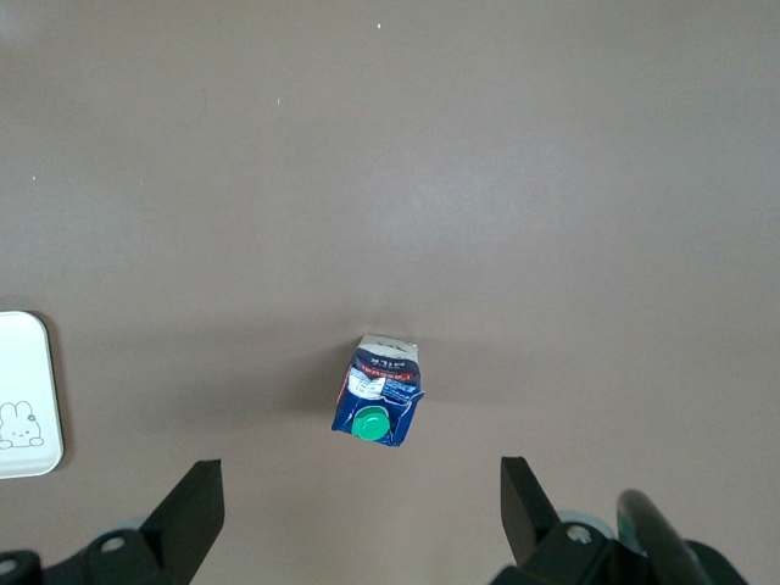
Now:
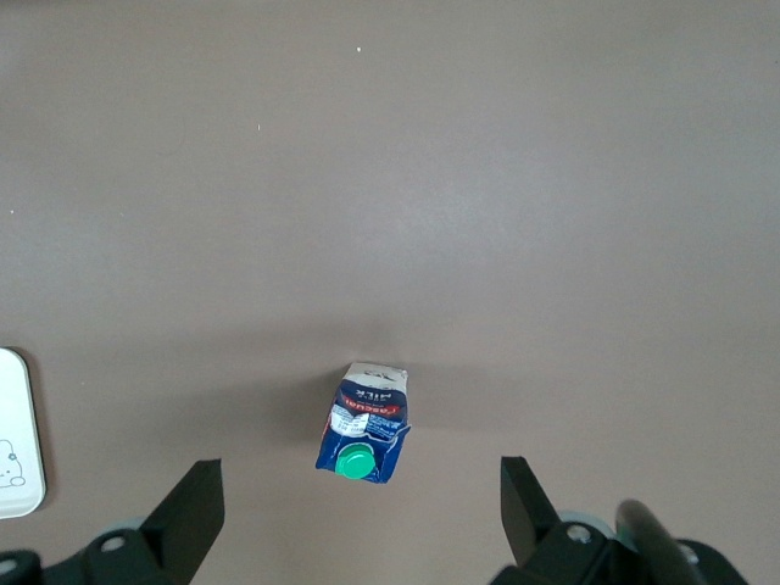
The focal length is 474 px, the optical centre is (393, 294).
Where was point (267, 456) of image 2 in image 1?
[279, 424]
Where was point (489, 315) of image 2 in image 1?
[499, 292]
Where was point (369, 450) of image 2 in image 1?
[384, 413]
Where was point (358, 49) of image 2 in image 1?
[378, 25]
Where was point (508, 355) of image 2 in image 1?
[517, 332]
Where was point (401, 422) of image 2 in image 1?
[415, 387]
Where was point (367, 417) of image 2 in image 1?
[383, 381]
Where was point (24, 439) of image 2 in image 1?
[43, 401]
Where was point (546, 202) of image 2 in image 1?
[559, 183]
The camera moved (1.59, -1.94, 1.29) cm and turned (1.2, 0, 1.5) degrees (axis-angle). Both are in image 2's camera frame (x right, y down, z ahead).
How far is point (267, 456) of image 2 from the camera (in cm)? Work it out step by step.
In image 1: (279, 424)
Lens distortion: small
With the camera's turn undone = (279, 424) rotated by (-1.2, 0, -1.5) degrees = (282, 438)
Shift in y = 438 - 456 = -18 px
Pixels from centre = 438 - 294 = 144 px
Depth = (focal length * move down - pixels from centre * move ahead) / shift = (474 * (-1.94) - 144 * 1.29) / (-18) = (-919.56 - 185.76) / (-18) = -1105.32 / (-18) = 61.4 cm
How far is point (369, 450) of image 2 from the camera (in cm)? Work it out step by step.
In image 1: (384, 413)
Lens distortion: small
With the camera's turn undone = (384, 413) rotated by (-1.2, 0, -1.5) degrees = (387, 424)
Shift in y = 424 - 450 = -26 px
Pixels from centre = 424 - 294 = 130 px
Depth = (focal length * move down - pixels from centre * move ahead) / shift = (474 * (-1.94) - 130 * 1.29) / (-26) = (-919.56 - 167.7) / (-26) = -1087.26 / (-26) = 41.8 cm
